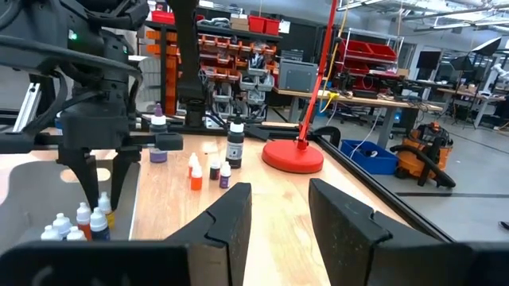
The estimated depth of the small orange bottle at (196, 175) from the camera is 17.4 in.
The estimated depth of the black-labelled bottle at (235, 133) from the camera is 20.5 in.
The estimated depth of the white cap at (98, 218) from the camera is 11.5 in.
The estimated depth of the orange-bodied bottle at (83, 210) from the camera is 11.7 in.
Laterally, the white cap at (98, 218) lies away from the gripper tips by 7.6 in to the left.
Seen from the wrist camera, the orange-bodied bottle at (83, 210) is offset from the fingertips by 8.3 in to the left.
